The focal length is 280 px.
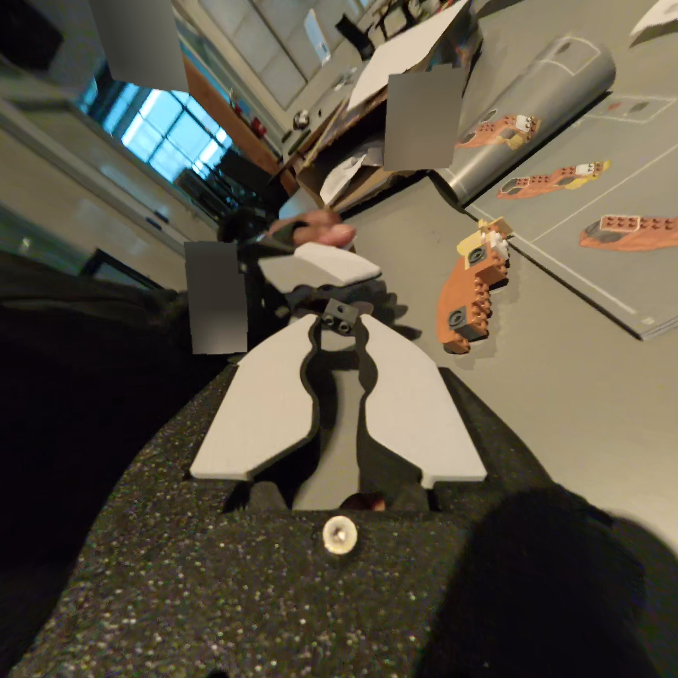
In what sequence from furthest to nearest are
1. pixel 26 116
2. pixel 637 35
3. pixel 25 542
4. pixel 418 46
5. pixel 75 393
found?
pixel 26 116 > pixel 418 46 > pixel 637 35 > pixel 75 393 > pixel 25 542

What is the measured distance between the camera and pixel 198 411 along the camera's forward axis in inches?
3.05

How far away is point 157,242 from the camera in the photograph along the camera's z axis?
9.588 feet

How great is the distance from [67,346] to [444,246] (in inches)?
12.96

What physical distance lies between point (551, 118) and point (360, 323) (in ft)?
0.819

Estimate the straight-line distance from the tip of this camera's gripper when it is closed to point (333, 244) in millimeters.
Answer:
71

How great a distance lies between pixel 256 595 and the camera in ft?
0.140

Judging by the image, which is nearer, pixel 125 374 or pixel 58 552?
pixel 58 552

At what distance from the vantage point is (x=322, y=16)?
4.821m

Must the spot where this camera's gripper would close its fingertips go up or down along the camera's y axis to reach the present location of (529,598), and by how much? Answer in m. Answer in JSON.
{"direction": "down", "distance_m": 0.049}

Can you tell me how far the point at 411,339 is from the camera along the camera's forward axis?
0.746 feet

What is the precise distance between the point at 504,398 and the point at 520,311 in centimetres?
5.9

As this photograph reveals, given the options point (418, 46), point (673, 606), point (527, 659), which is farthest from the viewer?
point (418, 46)

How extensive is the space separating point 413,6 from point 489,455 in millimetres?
5685

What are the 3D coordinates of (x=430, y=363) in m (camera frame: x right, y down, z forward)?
(0.031, 0.008, 0.097)

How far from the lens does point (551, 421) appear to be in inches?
5.50

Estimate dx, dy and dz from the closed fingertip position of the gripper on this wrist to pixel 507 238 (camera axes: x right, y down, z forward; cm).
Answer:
(12.6, -6.5, 6.9)

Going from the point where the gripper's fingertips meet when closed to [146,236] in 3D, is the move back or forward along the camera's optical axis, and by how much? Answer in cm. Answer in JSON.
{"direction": "forward", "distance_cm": 269.3}

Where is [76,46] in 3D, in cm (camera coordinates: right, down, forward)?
(-278.0, -309.4, 301.2)

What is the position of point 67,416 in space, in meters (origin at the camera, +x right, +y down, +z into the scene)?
(-0.192, 0.054, 0.201)

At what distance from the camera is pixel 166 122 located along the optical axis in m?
4.708

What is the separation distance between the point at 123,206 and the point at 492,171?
136.90 inches

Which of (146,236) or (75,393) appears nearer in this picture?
(75,393)

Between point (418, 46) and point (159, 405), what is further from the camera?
point (418, 46)

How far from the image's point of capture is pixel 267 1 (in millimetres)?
4923

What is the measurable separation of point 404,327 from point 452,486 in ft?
0.609

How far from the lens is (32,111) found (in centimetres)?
259.8
